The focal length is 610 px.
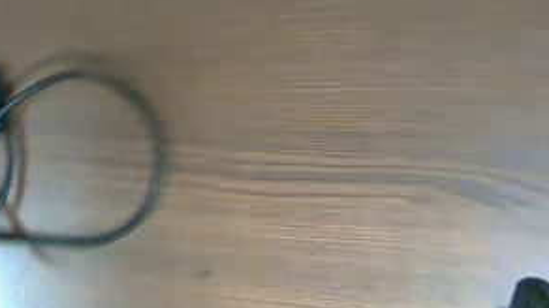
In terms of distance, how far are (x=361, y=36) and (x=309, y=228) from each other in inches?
4.95

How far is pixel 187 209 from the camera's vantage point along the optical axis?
0.419 metres

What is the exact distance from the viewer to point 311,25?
0.380 meters

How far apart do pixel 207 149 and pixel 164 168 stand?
35 mm

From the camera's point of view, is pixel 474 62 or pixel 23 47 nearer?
pixel 474 62

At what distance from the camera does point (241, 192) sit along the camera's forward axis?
0.408 m

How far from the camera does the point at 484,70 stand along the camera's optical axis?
1.191 feet

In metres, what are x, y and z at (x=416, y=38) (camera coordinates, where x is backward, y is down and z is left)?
(-0.368, -0.070, -0.084)

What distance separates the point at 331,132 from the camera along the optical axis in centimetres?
38.9

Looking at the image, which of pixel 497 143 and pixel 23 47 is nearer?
pixel 497 143

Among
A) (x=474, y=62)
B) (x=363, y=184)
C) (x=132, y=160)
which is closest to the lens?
(x=474, y=62)

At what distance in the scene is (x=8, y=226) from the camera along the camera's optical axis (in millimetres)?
456

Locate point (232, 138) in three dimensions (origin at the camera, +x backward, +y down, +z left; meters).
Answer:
(-0.404, -0.011, 0.029)

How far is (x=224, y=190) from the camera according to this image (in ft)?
1.348

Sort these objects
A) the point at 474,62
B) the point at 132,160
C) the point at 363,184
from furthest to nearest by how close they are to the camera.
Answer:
the point at 132,160 → the point at 363,184 → the point at 474,62

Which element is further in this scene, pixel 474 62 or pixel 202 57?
pixel 202 57

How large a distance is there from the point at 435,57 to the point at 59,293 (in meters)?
0.314

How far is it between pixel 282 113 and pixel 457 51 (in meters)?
0.111

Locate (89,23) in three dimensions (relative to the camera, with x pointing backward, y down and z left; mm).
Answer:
(-414, -92, 131)

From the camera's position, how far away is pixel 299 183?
0.399 m

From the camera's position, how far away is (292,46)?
1.263 ft

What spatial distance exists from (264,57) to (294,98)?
33mm

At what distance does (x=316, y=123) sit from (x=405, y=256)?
97mm
